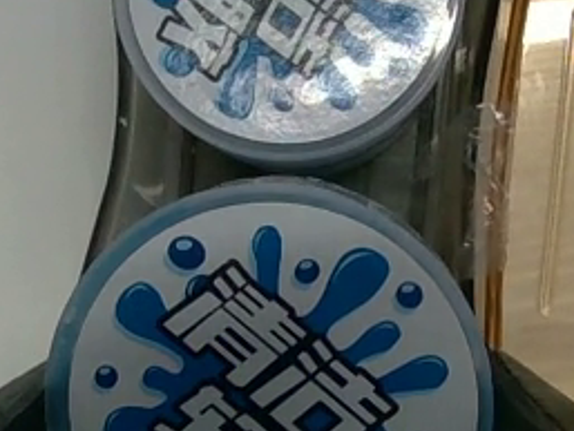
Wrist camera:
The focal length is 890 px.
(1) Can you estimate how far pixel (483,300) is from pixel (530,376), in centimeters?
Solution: 4.8 cm
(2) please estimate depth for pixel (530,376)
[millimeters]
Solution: 125 mm
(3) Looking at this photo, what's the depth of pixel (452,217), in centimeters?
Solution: 18.5 cm
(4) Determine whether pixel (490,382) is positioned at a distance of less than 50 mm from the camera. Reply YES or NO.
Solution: NO
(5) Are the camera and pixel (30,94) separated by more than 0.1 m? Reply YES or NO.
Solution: YES
